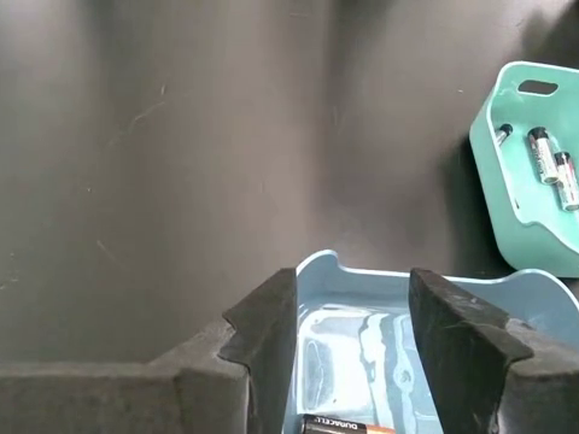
pixel 575,105 z distance from camera ... 298 mm
distance from camera to pixel 174,180 ... 254 mm
pixel 42,210 → pixel 278,336 length ... 213 mm
